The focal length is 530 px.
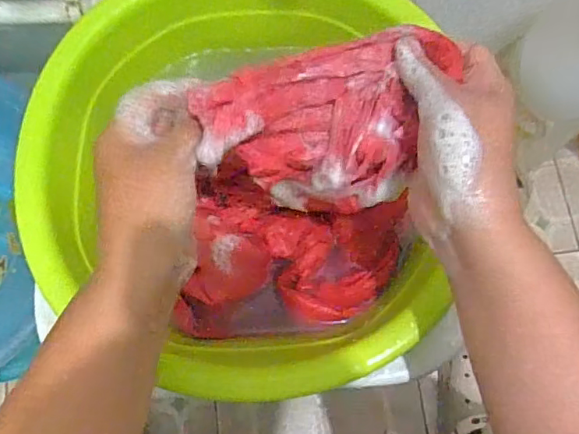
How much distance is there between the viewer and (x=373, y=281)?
1.385 feet

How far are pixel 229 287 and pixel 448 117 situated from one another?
0.215 meters

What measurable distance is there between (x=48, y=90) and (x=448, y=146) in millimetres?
296

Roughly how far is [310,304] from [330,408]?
1.330ft

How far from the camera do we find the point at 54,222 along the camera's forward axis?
37.9 centimetres

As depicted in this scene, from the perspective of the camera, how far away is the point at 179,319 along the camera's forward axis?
0.406m

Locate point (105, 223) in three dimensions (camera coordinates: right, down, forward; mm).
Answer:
(-98, 3, 281)

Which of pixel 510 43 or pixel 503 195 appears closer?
pixel 503 195

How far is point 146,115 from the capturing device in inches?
12.25

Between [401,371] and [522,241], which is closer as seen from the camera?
[522,241]

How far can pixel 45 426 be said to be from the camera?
248mm

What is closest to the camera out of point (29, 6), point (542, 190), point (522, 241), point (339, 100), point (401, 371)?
point (522, 241)

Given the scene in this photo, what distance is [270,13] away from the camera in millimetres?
447

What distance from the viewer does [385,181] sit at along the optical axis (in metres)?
0.326

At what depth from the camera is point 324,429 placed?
76.0cm

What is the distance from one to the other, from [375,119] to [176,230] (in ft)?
0.417

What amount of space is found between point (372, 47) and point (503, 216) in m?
0.122

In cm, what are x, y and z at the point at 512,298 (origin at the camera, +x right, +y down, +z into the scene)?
(11.0, 4.0, 26.0)

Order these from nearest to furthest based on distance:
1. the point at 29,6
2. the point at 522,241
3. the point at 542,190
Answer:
the point at 522,241 → the point at 29,6 → the point at 542,190

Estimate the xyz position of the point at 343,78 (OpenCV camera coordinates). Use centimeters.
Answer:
(3.1, -8.0, 30.6)

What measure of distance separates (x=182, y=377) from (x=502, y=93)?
0.256 meters

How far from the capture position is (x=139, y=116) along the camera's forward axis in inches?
12.14

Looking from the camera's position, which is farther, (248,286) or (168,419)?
(168,419)
